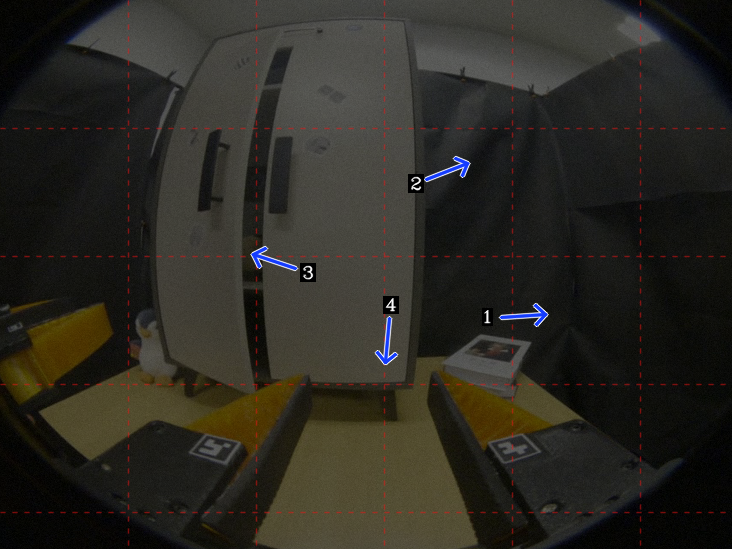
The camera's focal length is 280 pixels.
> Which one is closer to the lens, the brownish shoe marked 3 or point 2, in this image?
It looks like the brownish shoe marked 3 is nearer.
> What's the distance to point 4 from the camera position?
Point 4 sits about 45.8 cm away.
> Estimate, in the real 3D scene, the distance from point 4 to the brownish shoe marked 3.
Somewhere around 30.7 cm.
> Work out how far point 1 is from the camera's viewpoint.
The camera is 96.9 cm from point 1.
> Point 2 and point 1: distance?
Close to 77.1 cm.
